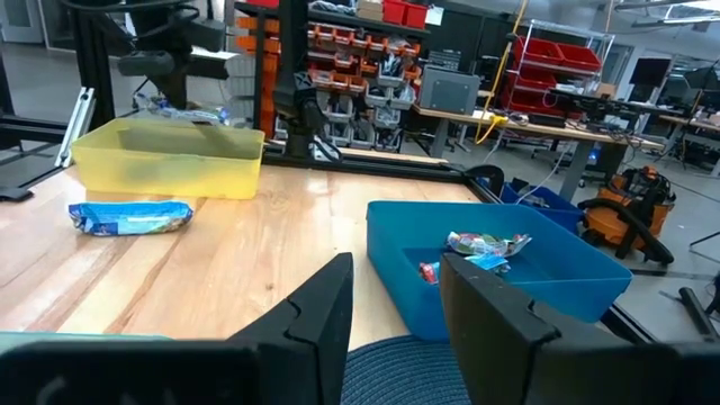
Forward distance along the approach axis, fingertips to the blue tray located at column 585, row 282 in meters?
0.21 meters
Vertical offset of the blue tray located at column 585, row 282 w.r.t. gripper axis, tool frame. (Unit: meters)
Down 0.14 meters
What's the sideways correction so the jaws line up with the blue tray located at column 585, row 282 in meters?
Right 0.21 meters
